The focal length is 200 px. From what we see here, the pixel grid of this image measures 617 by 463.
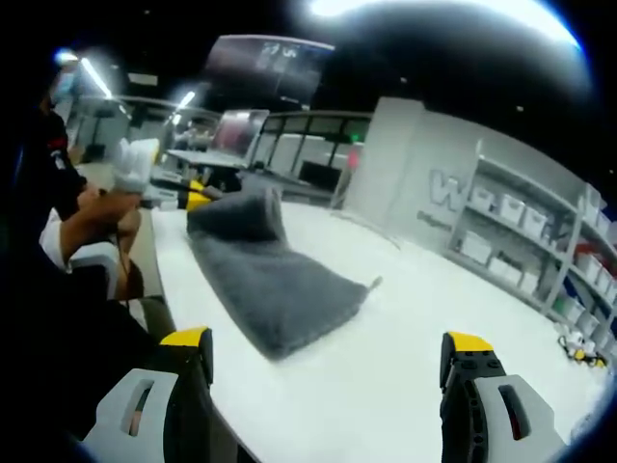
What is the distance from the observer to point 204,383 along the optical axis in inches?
2.52

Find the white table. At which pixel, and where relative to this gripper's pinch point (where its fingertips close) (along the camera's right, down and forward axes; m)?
(404,337), offset (0.113, 0.090, 0.139)

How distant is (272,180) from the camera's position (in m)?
2.287

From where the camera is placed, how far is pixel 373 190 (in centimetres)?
278.4

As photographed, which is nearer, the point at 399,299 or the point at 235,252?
the point at 235,252

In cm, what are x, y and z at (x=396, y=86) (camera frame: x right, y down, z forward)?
(113.7, -233.9, 232.0)

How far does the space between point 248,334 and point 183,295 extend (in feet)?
0.309

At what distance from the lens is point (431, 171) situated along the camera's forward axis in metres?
2.438

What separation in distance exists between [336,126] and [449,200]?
2.599 m

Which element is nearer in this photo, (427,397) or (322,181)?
(427,397)

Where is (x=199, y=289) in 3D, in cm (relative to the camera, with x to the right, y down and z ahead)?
(-15.6, 6.3, 22.2)

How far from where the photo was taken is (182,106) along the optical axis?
3753 mm

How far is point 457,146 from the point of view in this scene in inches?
85.58

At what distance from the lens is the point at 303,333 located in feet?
0.612

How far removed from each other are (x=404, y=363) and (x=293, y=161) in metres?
4.621

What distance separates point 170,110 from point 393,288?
6.321 m

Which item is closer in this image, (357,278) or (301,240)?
(357,278)

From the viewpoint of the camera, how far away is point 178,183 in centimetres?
29.1
